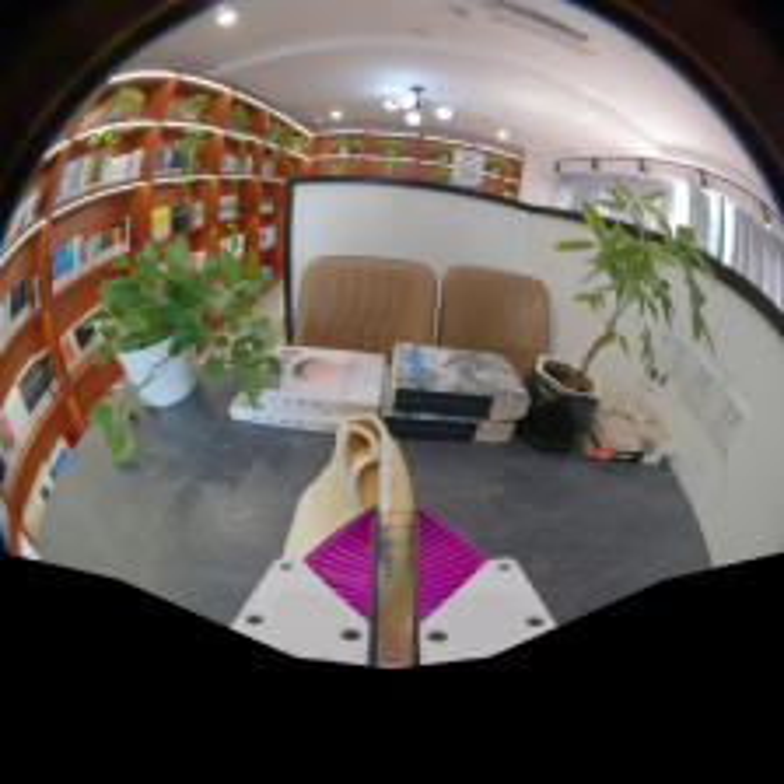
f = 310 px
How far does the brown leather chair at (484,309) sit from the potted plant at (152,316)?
92.9 cm.
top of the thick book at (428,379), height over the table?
8.5 cm.
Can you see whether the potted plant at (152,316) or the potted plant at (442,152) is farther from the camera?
The potted plant at (442,152).
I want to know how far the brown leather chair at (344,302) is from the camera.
90.3 cm.
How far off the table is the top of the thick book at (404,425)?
3.2 cm.
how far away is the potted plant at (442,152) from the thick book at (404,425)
470.5 cm.
